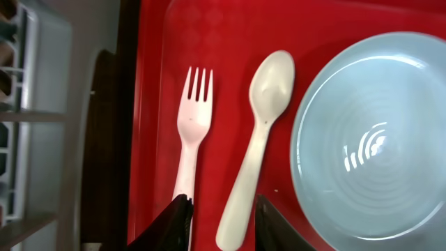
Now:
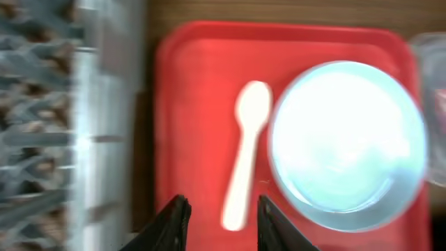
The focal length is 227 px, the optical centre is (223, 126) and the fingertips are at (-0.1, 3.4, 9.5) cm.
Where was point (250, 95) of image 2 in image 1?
[271, 70]
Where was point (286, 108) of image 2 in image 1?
[320, 93]
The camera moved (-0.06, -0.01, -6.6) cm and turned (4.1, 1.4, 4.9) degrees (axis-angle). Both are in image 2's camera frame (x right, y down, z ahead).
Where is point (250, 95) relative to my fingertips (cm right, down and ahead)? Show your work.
Same point in image 1: (271, 70)
Lens distortion: small
Without the rotation = (271, 70) rotated by (-4.1, -1.4, -4.9) degrees = (260, 84)
Parallax in y = 84 - 95 = -11 px
Pixels from centre = 84 - 126 = -42 px
Depth = (focal length × move down - pixels from centre × move ahead) / parallax = (227 × (-0.01) - (-42) × (-6.6)) / (-11) = (-2.27 - 277.2) / (-11) = -279.47 / (-11) = 25.4 cm
Right of the camera = (x - centre x) × depth / focal length = (250 - 223) × 25.4 / 227 = 3.0 cm
Down from the camera = (y - centre y) × depth / focal length = (95 - 126) × 25.4 / 227 = -3.5 cm
From the fingertips = (right, down, depth) - fingertips = (3.0, -3.5, 25.4) - (-0.1, 3.4, 9.5) = (3.1, -6.9, 15.9) cm
Would closing now pinch that exact spot? no
